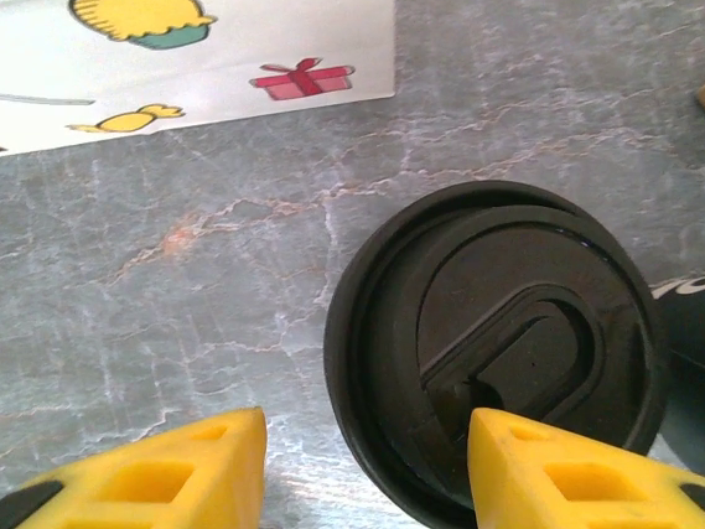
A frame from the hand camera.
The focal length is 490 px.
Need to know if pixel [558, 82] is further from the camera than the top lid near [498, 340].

yes

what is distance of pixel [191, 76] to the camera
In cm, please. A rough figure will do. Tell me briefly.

Pixel [191, 76] is at a depth of 13 centimeters.

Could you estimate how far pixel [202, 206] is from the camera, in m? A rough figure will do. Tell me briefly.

Pixel [202, 206] has a depth from the camera of 0.20 meters.

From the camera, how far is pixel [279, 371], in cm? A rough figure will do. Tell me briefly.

Pixel [279, 371] appears at a camera distance of 20 centimeters.

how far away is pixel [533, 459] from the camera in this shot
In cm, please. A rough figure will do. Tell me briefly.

Pixel [533, 459] sits 7 centimeters from the camera.

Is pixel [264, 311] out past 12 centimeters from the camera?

yes

